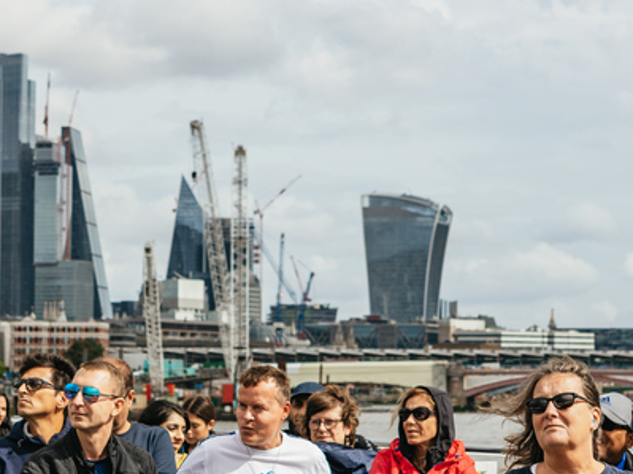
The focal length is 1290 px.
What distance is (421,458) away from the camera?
7.36 metres

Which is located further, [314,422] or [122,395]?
[314,422]

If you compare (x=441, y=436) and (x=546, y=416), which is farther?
(x=441, y=436)

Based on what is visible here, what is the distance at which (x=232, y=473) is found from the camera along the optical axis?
6359 mm

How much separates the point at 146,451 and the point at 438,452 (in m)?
1.87

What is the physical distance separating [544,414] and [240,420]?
218 cm

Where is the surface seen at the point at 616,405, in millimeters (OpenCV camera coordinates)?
(1412, 792, 6005)

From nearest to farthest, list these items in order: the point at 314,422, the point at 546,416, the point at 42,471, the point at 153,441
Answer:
the point at 546,416 < the point at 42,471 < the point at 153,441 < the point at 314,422

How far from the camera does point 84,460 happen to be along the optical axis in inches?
227

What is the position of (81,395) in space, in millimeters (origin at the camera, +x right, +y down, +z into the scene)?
(-1019, 691, 5633)

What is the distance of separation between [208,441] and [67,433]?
2.86 ft

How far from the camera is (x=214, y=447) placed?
20.9 feet

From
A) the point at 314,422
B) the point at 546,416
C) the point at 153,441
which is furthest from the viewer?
the point at 314,422

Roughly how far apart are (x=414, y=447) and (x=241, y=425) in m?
1.43

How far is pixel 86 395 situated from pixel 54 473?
0.38 meters

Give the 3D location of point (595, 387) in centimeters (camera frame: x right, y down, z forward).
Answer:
(104, 56, 475)

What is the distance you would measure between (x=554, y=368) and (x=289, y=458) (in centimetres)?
197

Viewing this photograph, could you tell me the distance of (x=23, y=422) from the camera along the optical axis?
6.21m

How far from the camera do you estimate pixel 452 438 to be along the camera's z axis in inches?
301

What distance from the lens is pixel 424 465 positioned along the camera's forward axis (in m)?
7.39

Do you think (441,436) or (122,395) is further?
(441,436)

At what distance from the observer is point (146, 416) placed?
8.45m

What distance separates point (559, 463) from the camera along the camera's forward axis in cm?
454
